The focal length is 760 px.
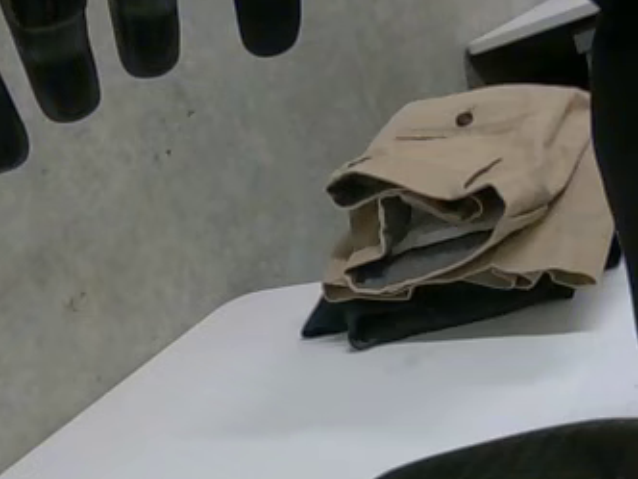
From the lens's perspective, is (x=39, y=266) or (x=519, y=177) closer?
(x=519, y=177)

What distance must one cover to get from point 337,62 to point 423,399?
89.1 centimetres

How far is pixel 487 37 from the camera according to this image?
71.40 inches

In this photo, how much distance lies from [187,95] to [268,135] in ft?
0.53

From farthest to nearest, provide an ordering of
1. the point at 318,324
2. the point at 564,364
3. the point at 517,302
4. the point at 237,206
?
the point at 237,206, the point at 318,324, the point at 517,302, the point at 564,364

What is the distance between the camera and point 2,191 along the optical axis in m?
0.78

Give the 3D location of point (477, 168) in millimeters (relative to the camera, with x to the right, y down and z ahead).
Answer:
(120, -53, 589)

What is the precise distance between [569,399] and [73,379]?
54.2cm

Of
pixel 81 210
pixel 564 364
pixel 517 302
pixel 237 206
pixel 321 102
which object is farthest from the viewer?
pixel 321 102

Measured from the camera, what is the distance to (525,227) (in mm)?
579

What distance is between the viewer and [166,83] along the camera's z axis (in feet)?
3.27

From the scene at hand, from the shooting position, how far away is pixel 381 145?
0.70 m

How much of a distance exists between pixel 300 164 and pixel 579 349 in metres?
0.72

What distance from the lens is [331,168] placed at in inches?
50.00

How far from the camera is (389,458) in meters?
0.48

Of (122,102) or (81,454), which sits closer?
(81,454)

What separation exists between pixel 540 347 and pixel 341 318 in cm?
21.8

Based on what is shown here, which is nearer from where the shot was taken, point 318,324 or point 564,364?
point 564,364

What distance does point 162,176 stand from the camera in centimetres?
96.3

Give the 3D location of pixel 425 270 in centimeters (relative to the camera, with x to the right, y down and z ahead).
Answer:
(8.5, 2.5, 60.9)

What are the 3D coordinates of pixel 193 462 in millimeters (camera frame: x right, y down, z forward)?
(-100, 176, 579)

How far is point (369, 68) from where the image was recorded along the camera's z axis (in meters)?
1.41

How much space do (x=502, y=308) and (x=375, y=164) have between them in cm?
16.0
